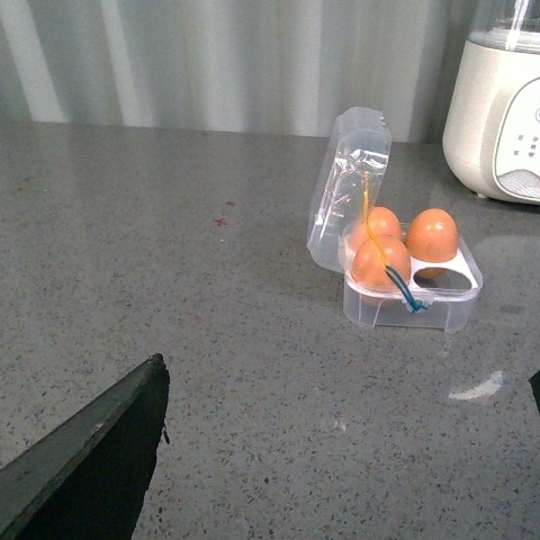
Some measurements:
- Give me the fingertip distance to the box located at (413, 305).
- 212 mm
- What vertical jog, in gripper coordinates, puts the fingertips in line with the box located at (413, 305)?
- down by 100 mm
